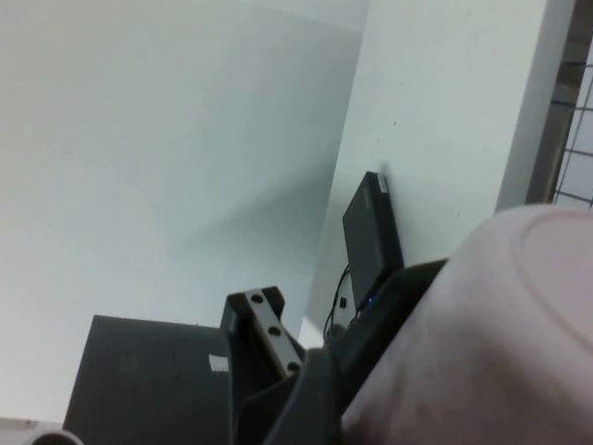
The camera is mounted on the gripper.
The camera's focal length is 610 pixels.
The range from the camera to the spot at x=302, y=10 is 1.124 metres.
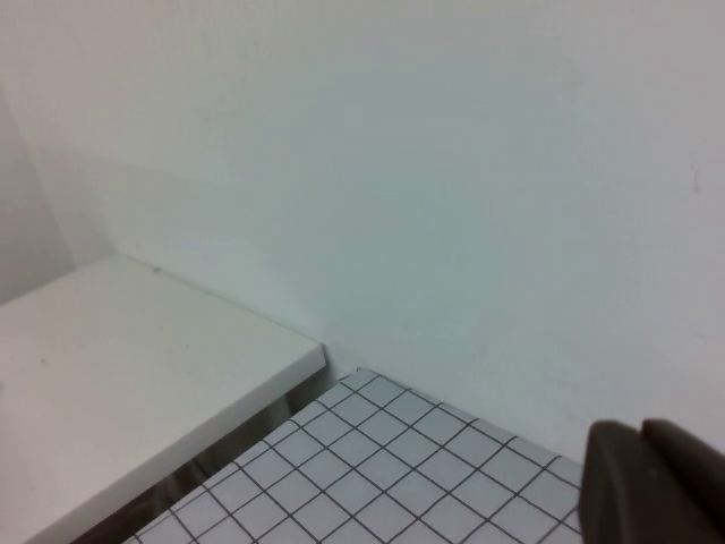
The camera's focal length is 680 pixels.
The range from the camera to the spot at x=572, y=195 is 0.502 metres.
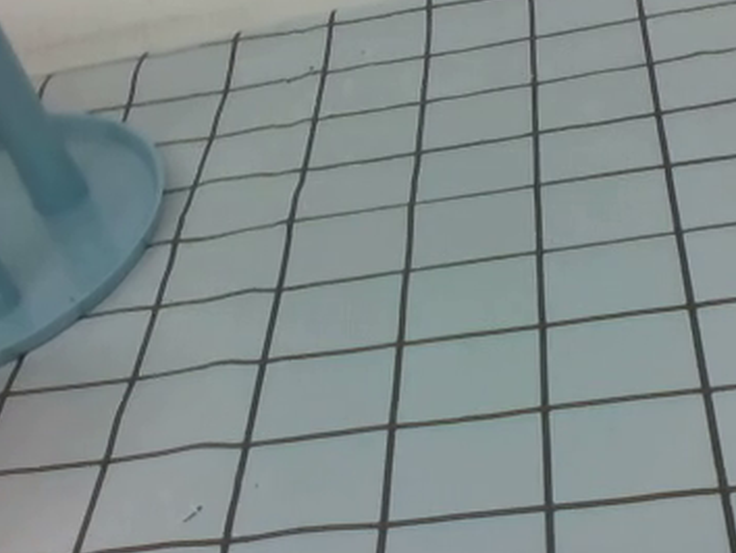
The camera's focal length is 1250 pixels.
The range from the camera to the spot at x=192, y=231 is 0.447 metres.
